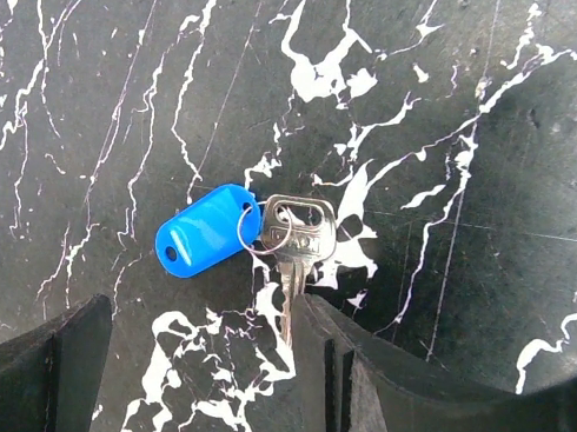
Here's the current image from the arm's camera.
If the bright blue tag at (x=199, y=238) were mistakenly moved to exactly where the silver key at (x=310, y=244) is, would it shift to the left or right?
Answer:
Right
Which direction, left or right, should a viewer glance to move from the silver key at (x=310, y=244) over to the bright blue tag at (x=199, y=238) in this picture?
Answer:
Left
